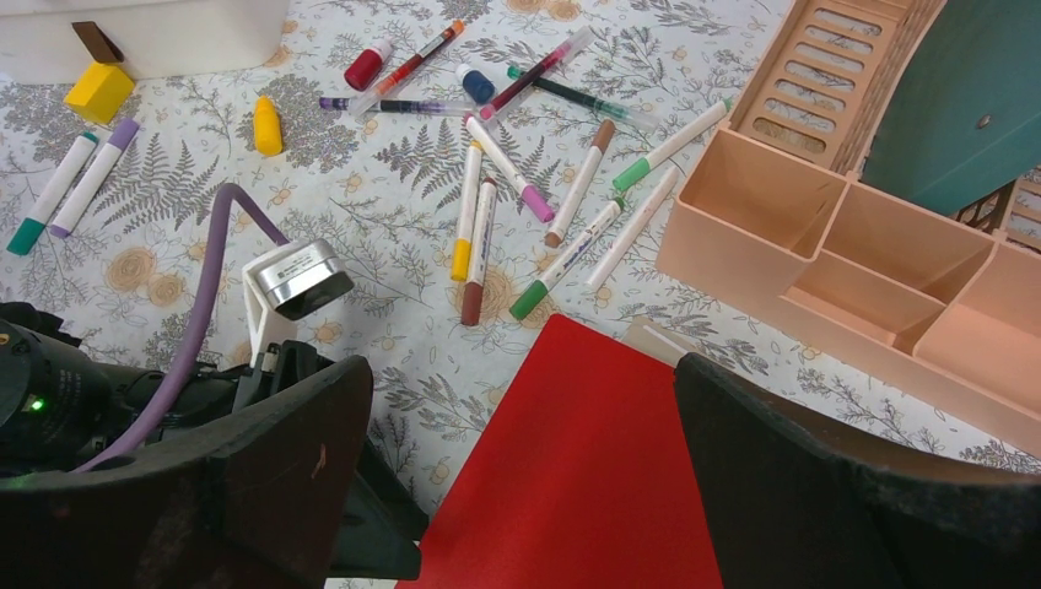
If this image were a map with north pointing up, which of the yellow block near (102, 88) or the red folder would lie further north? the yellow block
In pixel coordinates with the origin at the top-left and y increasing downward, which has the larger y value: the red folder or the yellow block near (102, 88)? the red folder
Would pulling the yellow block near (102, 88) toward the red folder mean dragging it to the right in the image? yes
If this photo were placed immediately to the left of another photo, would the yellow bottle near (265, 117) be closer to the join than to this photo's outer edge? no
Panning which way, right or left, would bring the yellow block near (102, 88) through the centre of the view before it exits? left
